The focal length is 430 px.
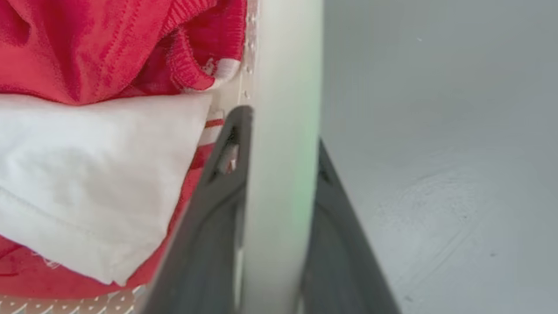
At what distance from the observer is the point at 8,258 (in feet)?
0.658

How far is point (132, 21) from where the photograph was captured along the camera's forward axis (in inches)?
6.31

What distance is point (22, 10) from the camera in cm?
15.5

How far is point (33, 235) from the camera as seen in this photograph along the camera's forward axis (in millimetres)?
177
